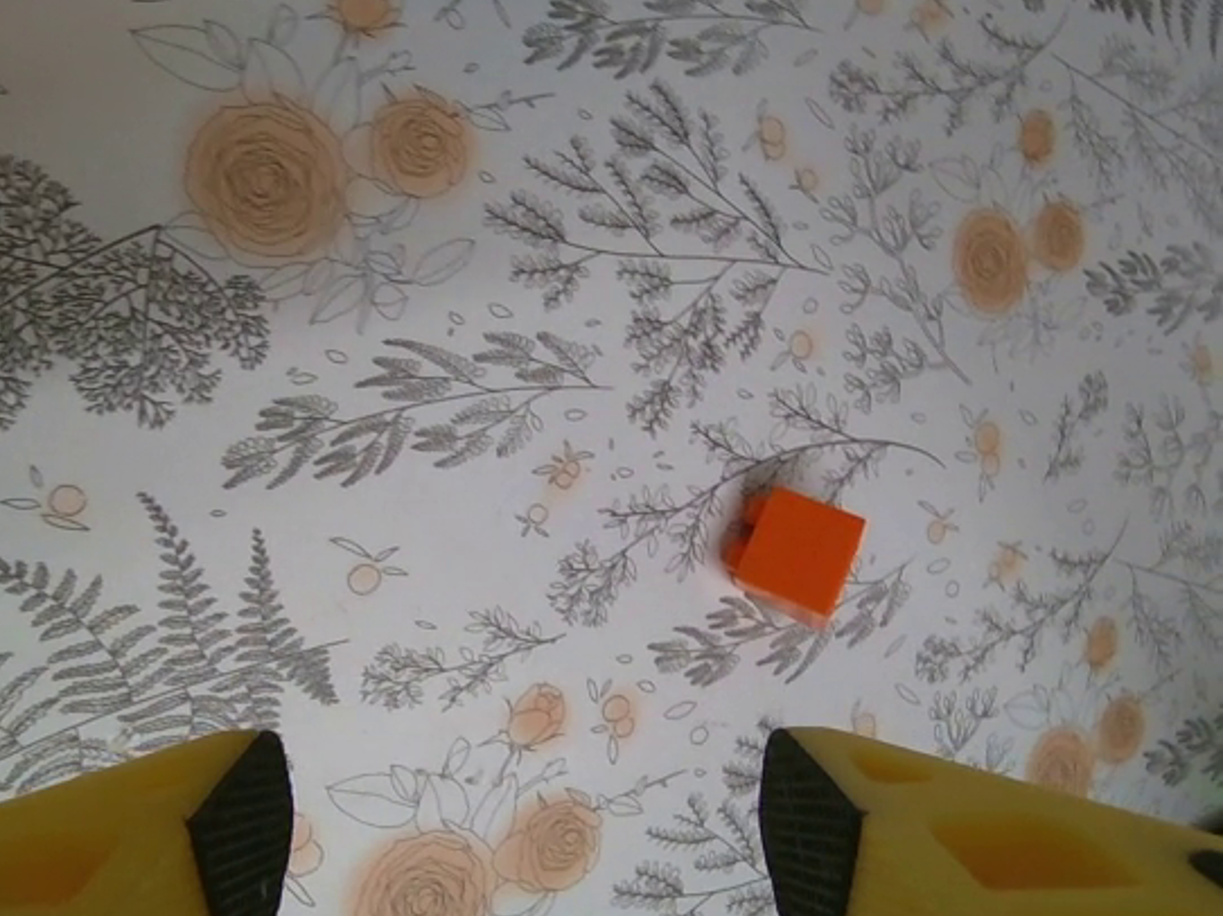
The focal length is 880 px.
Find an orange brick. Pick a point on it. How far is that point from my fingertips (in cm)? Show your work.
Where the fingertips would meet: pixel (525, 769), depth ≈ 9.4 cm
Orange brick: pixel (795, 558), depth ≈ 26.2 cm
Forward = object depth − fingertip depth = 26.2 − 9.4 = 16.8 cm
Right of the fingertips ≈ 8.4 cm
Down from the fingertips ≈ -0.2 cm
Distance = √(forward² + right² + down²) = √(16.8² + 8.4² + (-0.2)²) = 18.8 cm
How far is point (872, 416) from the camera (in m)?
0.300
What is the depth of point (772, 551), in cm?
26.3
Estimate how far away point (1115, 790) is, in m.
0.357
